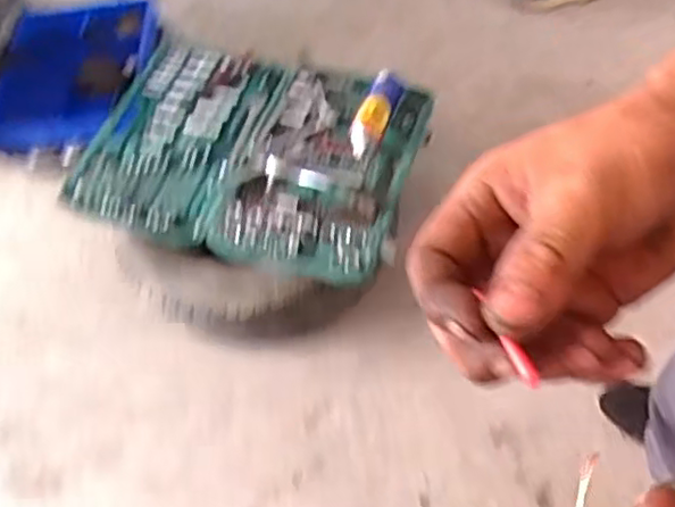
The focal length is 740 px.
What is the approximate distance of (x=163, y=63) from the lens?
5.317 feet

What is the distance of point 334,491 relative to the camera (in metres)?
1.337

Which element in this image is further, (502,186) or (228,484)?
(228,484)

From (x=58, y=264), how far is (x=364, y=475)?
2.556 feet

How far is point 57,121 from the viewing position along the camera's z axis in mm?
1729

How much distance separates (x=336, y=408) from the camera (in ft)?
4.546

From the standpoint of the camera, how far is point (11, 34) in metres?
1.869

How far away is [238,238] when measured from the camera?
1.384 metres

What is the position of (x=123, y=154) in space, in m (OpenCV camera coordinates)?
(-0.434, -0.208, 1.542)

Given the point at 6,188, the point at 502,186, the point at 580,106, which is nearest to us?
the point at 502,186

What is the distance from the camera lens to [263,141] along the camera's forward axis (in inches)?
58.26

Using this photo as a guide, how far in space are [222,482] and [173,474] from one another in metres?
0.085

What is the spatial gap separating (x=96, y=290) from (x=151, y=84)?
44.7 centimetres

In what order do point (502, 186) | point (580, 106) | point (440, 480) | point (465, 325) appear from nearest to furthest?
point (465, 325) < point (502, 186) < point (440, 480) < point (580, 106)

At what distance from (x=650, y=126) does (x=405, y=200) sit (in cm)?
117.8

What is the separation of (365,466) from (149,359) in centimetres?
46.6

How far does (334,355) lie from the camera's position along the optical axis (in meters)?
1.417

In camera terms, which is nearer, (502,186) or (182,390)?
(502,186)

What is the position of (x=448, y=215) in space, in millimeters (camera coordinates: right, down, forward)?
(42, -14, 272)

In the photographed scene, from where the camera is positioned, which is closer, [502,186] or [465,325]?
[465,325]

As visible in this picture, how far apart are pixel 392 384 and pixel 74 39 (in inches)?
46.67

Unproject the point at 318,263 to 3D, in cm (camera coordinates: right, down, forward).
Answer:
(-3.1, 1.4, 133.6)

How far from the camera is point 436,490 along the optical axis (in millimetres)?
1309
